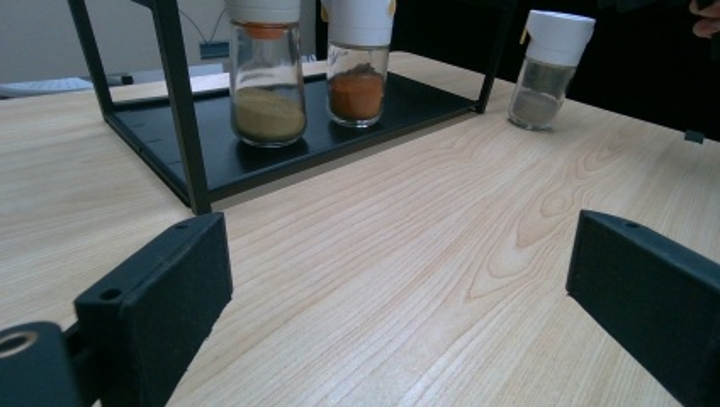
Could you estimate how far pixel (481, 78) is from the camera? -> about 667 mm
For this image, determine the depth of pixel (39, 173). -> about 291 mm
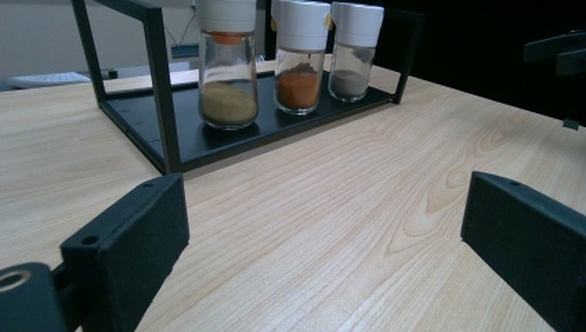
Could you estimate how far pixel (303, 26) is from the camera? -> about 352 mm
For this image, determine the depth of pixel (477, 168). -> about 359 mm
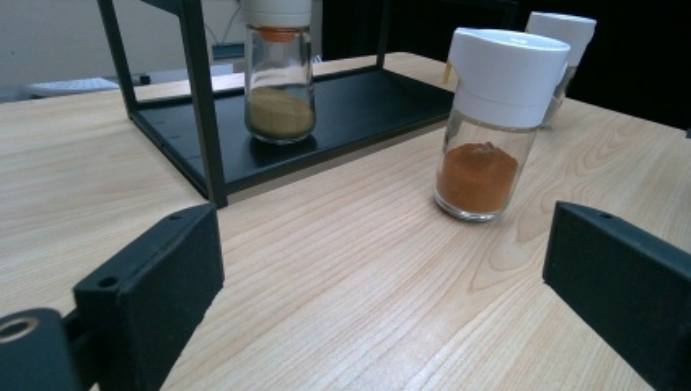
Could you estimate how far pixel (618, 126) is from the camera? -> about 510 mm
For this image, determine the depth of pixel (165, 373). -> about 69 mm
